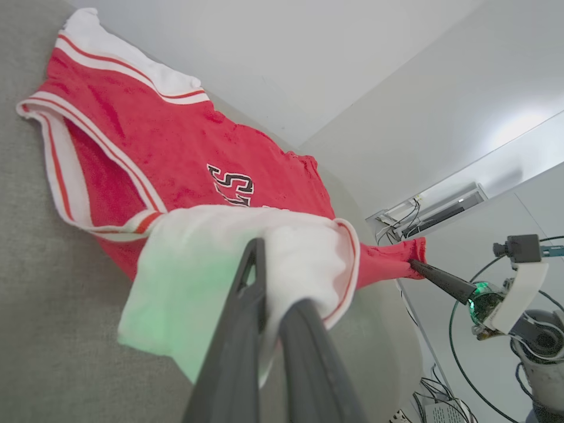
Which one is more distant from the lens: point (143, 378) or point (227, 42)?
Point (227, 42)
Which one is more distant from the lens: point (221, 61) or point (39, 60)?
Point (221, 61)
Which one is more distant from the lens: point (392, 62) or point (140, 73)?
Point (392, 62)
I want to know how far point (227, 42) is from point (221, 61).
4.0 cm
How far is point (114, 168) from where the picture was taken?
21.3 cm
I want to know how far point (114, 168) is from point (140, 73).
14.5 cm
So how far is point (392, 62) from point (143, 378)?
79.8 cm
